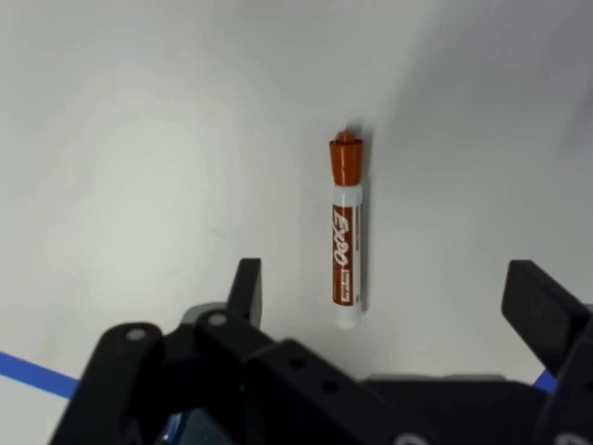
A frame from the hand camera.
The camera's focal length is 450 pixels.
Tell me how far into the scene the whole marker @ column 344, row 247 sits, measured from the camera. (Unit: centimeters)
26.9 centimeters

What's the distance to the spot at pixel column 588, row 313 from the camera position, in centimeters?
12.3 centimeters

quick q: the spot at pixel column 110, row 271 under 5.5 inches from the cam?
No

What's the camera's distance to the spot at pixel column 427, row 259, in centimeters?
27.7 centimeters

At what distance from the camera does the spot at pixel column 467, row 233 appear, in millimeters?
268 millimeters

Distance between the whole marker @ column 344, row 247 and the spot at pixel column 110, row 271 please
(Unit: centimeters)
15.8 centimeters

